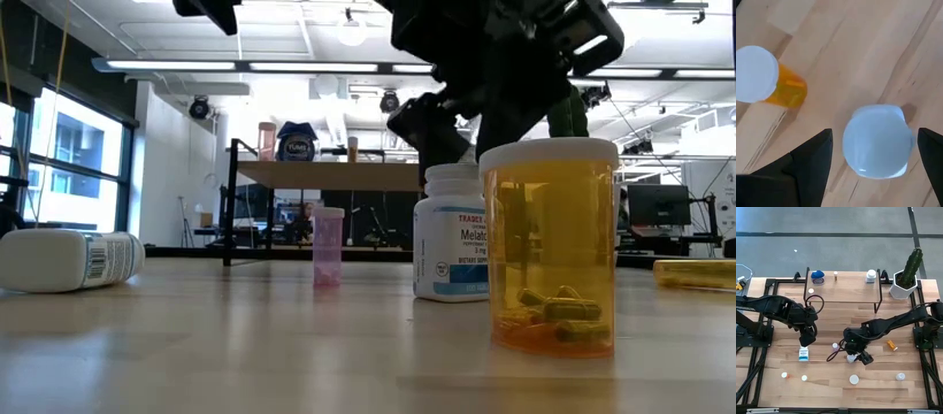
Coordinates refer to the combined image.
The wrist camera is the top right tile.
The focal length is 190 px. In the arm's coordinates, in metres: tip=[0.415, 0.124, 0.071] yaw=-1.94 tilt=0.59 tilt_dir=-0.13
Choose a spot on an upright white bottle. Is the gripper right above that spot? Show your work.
Upright white bottle: at (878, 139)
Going straight down, the gripper lands at: (878, 135)
Error right in the picture ~ 0.000 m
Error up in the picture ~ -0.003 m
Picture right, in the arm's axes = (cos(yaw), sin(yaw)) = (cos(-1.94), sin(-1.94)) = (-0.361, -0.933)
Picture up, in the arm's axes = (-sin(yaw), cos(yaw)) = (0.933, -0.361)
Move = error right * picture right + error up * picture up = 0.000 * (-0.361, -0.933) + (-0.003) * (0.933, -0.361) = (-0.003, 0.001) m
New position = tip + move = (0.415, 0.124) + (-0.003, 0.001) = (0.412, 0.125) m
Distance to move = sqrt((-0.003)**2 + 0.001**2) = 0.003 m
Lined up (within 0.02 m)? 0.003 < 0.02, so yes
